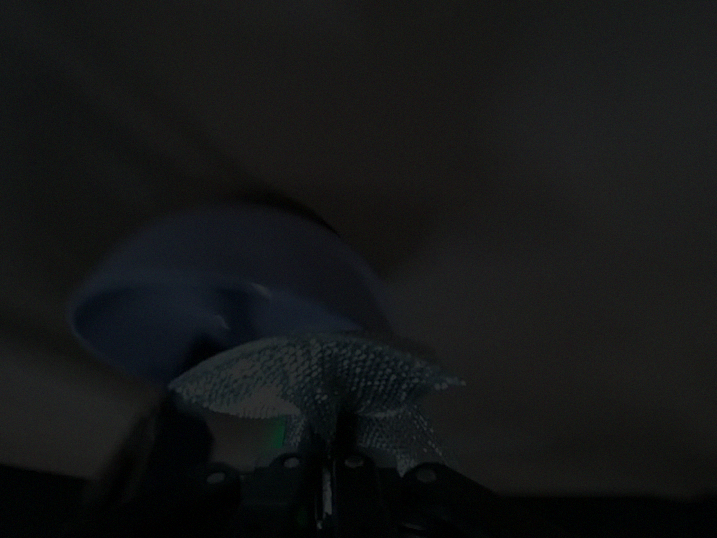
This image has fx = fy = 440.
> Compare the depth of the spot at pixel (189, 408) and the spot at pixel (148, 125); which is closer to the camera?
the spot at pixel (148, 125)
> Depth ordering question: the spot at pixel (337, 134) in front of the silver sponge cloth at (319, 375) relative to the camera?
no
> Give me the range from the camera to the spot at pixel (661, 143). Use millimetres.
147 mm
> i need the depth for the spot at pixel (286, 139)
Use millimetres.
160 mm
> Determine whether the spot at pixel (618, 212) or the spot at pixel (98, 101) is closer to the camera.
the spot at pixel (98, 101)
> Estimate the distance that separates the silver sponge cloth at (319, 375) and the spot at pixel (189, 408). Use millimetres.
142 mm
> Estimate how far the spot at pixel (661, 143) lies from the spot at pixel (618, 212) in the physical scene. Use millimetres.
34 mm
